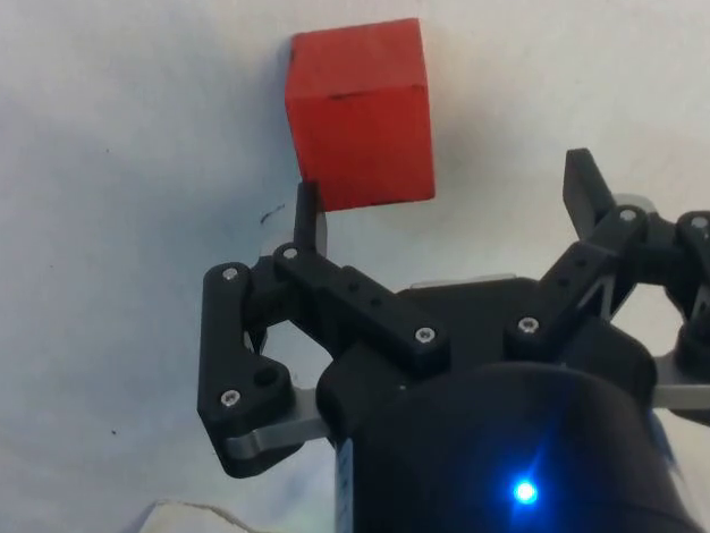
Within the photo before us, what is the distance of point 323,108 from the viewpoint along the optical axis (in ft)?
0.778

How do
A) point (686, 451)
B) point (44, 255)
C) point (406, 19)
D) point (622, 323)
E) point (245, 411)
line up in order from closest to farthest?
point (245, 411), point (406, 19), point (44, 255), point (622, 323), point (686, 451)

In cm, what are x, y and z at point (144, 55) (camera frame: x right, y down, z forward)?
(-8.3, -8.4, 27.6)

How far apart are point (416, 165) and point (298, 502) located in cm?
33.6

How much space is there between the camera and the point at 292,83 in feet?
0.800

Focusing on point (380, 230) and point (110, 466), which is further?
point (110, 466)

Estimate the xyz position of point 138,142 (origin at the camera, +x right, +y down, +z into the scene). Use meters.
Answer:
(-0.094, -0.054, 0.303)

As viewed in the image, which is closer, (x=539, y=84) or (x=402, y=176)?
(x=402, y=176)

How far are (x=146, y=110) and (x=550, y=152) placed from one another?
0.576 feet

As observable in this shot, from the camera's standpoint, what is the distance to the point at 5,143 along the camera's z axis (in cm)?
30.4

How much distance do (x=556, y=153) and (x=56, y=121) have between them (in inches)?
8.53

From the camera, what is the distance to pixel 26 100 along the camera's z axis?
0.290m

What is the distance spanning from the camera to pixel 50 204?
0.326m

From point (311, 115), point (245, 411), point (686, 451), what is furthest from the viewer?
point (686, 451)

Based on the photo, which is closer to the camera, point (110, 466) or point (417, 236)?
point (417, 236)

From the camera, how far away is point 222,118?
295 millimetres

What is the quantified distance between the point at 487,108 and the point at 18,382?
0.315 metres

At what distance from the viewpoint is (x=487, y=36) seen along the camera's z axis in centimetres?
27.2

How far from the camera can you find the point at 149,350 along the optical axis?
397 mm

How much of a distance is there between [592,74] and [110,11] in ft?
0.625

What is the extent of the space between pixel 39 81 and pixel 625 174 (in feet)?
0.837

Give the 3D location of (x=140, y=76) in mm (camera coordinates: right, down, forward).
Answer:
(-87, -77, 282)

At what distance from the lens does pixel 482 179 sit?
1.040 feet
